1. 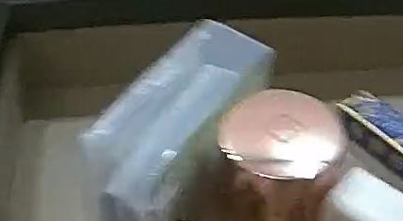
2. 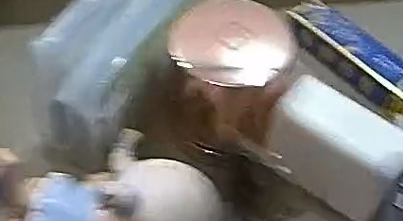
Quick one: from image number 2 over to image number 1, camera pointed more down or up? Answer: up
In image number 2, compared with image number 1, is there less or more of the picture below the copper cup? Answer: more
